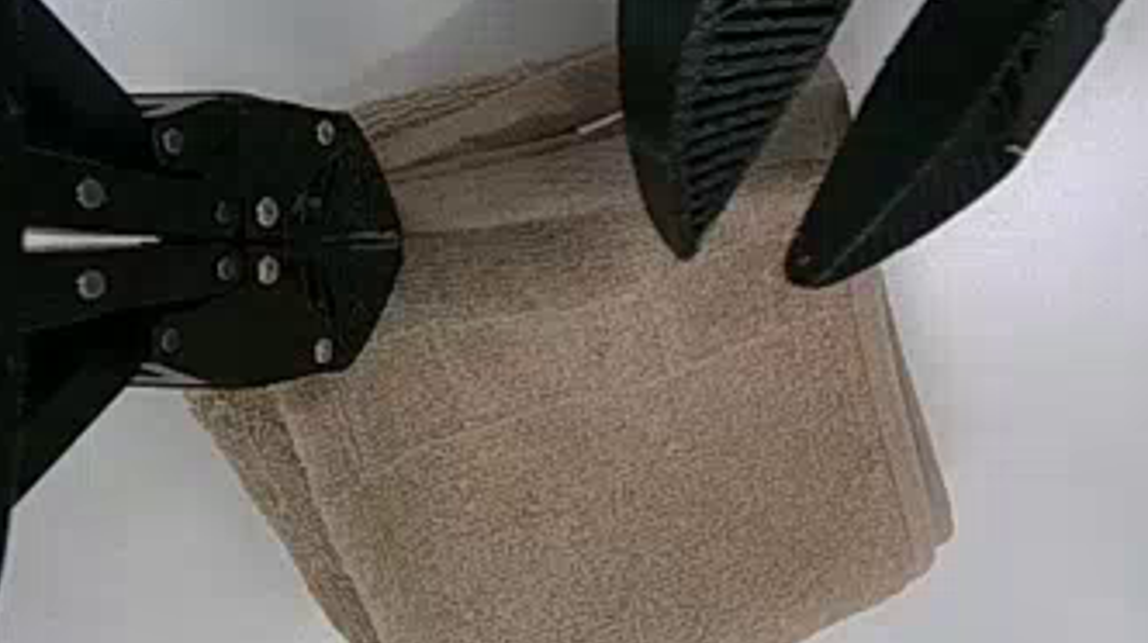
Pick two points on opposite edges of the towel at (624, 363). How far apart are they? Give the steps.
Real size ≈ 18.8 cm
Opposite edges: (234, 461), (885, 299)
Size in the image = √((885 - 234)² + (461 - 299)²) = 671 px
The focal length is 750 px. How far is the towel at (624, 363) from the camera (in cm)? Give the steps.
Depth = focal length · real size / size in the image = 750 · 18.8 / 671 = 21.0 cm
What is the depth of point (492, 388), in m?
0.212
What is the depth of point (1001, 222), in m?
0.272
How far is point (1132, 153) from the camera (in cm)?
28.0
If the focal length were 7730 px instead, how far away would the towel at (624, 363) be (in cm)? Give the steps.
Depth = focal length · real size / size in the image = 7730 · 18.8 / 671 = 216.6 cm
